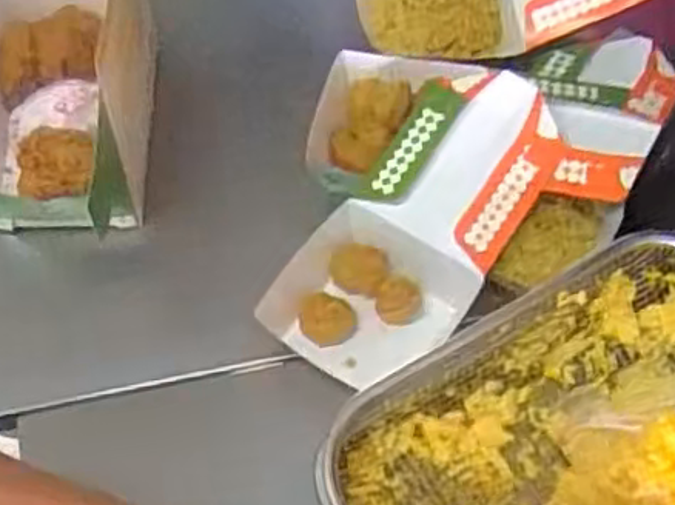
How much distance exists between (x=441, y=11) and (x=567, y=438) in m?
0.366

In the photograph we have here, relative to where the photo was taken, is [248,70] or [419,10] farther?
[248,70]

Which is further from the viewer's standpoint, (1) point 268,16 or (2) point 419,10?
(1) point 268,16

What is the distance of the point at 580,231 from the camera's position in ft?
2.136

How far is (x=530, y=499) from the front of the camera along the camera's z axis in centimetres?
55.8

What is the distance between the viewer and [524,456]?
57.2cm

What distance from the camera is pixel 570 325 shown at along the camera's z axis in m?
0.593

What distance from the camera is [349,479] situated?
0.531 metres

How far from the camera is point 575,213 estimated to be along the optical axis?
2.127ft

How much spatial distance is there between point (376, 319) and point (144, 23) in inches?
10.97

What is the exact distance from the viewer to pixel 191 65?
857mm

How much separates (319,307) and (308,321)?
1.3 centimetres

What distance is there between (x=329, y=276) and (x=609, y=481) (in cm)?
23.6

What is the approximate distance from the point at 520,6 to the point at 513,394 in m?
0.318

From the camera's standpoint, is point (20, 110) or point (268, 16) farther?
point (268, 16)

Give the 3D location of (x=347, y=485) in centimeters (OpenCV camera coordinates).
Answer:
(0.6, 13.6, 52.9)

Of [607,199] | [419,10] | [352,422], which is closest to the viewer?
[352,422]

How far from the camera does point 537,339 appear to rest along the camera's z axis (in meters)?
0.583

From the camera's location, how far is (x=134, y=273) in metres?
0.727

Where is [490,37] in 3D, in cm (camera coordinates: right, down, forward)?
(12.1, -16.8, 74.1)

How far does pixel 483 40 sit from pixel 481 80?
0.313 ft

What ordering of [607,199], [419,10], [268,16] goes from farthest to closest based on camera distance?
[268,16] > [419,10] > [607,199]

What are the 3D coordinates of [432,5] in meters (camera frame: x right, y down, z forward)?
(0.077, -0.197, 0.758)
